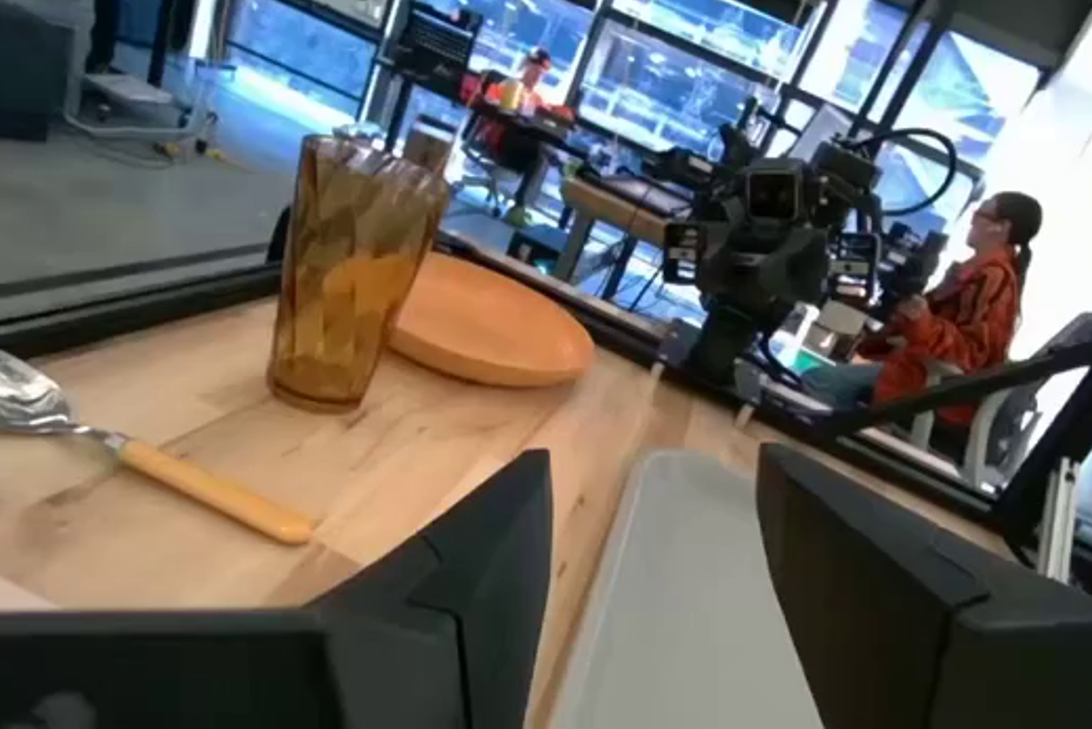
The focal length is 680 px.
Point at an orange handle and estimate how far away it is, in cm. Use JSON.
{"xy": [236, 501], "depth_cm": 32.6}
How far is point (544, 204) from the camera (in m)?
3.970
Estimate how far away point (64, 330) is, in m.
0.382
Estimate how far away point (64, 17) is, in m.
2.929
